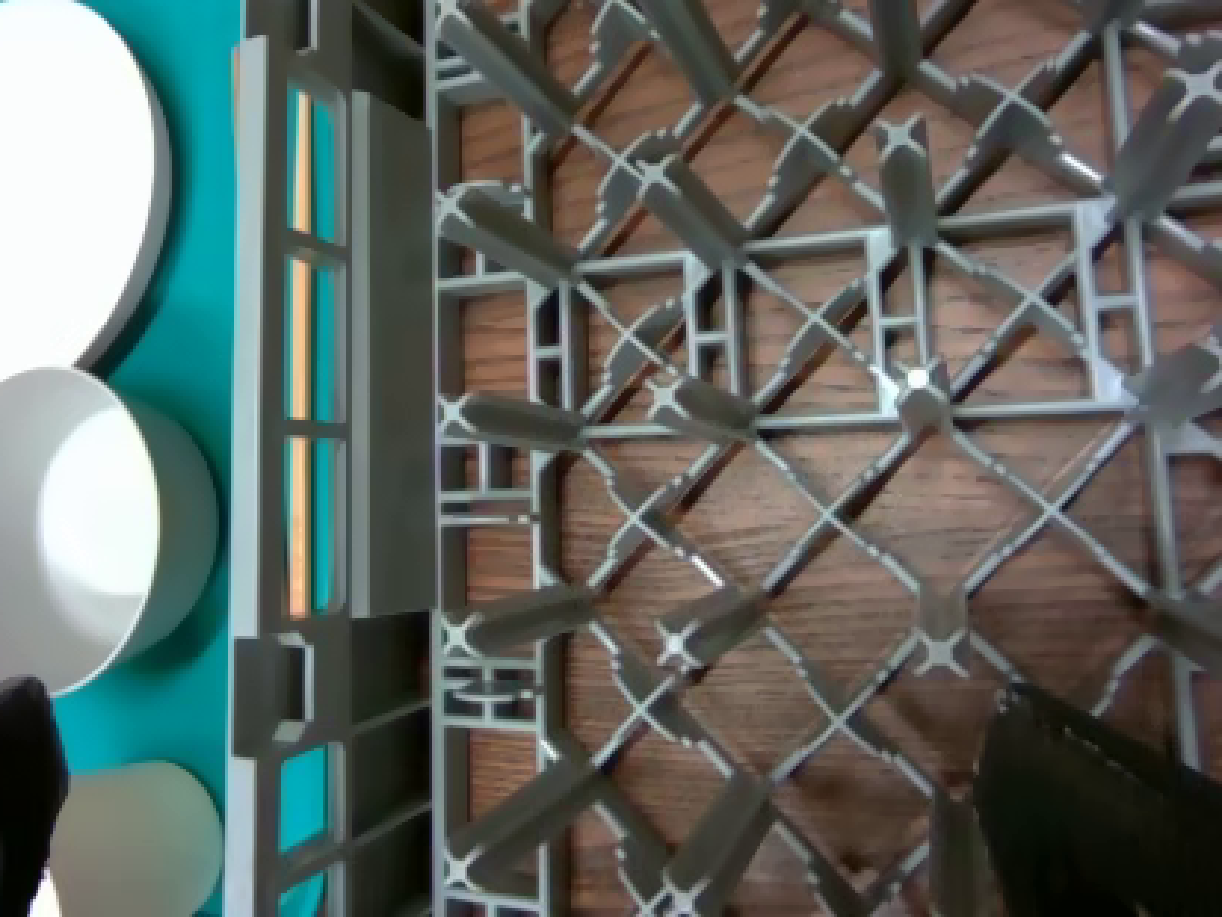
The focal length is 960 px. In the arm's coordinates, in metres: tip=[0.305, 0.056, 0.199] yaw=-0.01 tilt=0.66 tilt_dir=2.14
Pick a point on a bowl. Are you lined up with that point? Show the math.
Bowl: at (72, 516)
Spot straight below the gripper: (788, 577)
Gap right in the picture ≈ -0.288 m
Gap up in the picture ≈ 0.012 m
Picture right, in the arm's axes = (cos(yaw), sin(yaw)) = (cos(-0.01), sin(-0.01)) = (1.000, -0.010)
Picture up, in the arm's axes = (-sin(yaw), cos(yaw)) = (0.010, 1.000)
Move = gap right × picture right + gap up × picture up = -0.288 × (1.000, -0.010) + 0.012 × (0.010, 1.000) = (-0.288, 0.015) m
New position = tip + move = (0.305, 0.056) + (-0.288, 0.015) = (0.017, 0.071) m
Distance to move = √((-0.288)² + 0.015²) = 0.288 m
Lined up (within 0.02 m)? 0.288 ≥ 0.02, so no
